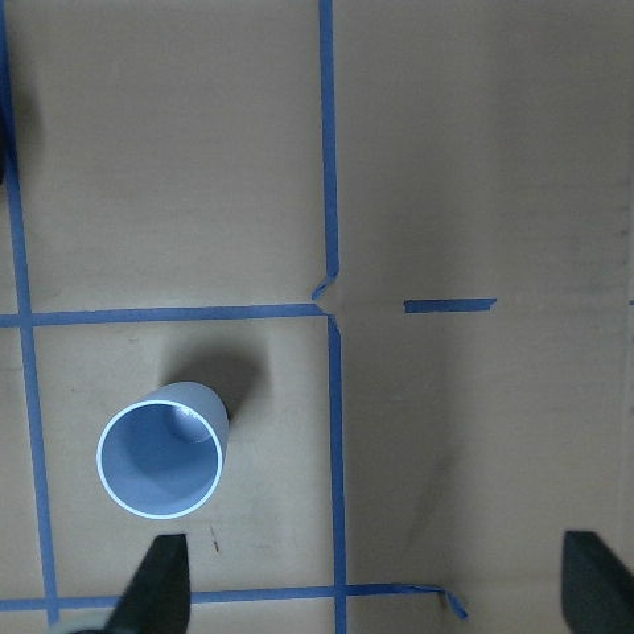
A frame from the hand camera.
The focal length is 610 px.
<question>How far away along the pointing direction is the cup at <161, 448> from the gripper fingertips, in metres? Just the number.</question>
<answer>0.304</answer>
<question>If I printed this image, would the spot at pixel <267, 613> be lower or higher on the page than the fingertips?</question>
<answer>lower</answer>
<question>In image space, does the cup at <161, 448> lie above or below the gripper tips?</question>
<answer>above</answer>
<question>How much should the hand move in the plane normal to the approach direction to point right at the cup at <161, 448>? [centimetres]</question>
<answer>14.3 left, 7.4 down</answer>
